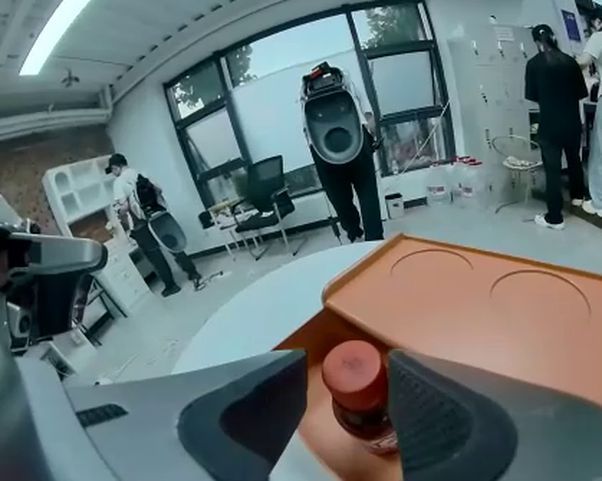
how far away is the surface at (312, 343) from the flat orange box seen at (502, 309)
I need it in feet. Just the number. 0.6
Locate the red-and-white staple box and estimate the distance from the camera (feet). Red-and-white staple box not found
